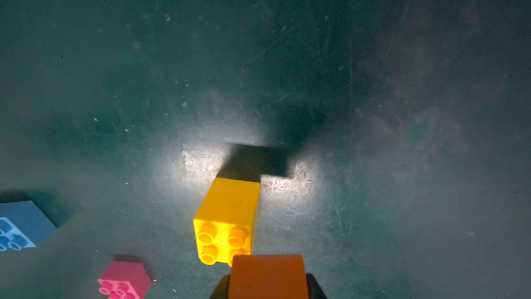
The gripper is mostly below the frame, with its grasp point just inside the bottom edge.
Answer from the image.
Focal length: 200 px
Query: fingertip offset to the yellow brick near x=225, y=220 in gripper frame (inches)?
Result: left by 0.8 inches; up by 0.7 inches; forward by 0.9 inches
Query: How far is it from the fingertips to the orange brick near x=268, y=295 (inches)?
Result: approximately 1.0 inches
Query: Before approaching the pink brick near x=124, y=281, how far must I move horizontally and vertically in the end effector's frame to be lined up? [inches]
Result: left by 5.1 inches; down by 3.1 inches
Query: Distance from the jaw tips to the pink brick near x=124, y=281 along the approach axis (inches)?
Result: approximately 2.4 inches
